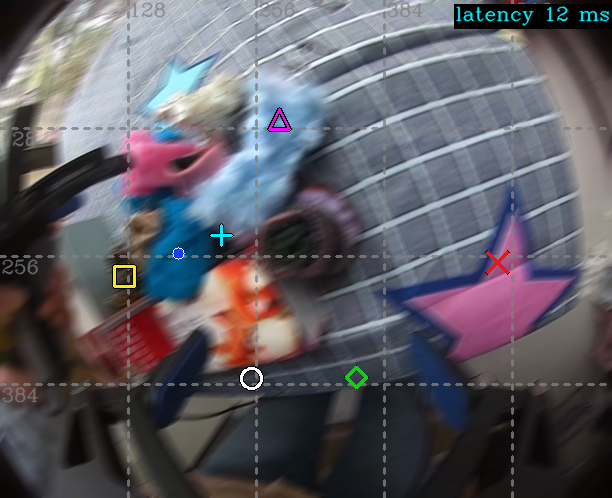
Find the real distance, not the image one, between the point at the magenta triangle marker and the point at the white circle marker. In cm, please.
around 28.7 cm

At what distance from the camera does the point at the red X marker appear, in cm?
around 16.3 cm

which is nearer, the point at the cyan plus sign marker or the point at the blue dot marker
the point at the blue dot marker

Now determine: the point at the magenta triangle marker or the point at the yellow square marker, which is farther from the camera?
the point at the yellow square marker

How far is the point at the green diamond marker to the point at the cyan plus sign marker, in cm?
around 20.9 cm

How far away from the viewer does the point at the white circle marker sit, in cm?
around 27.3 cm

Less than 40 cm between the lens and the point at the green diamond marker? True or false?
true

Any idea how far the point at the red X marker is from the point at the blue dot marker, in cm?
around 26.9 cm

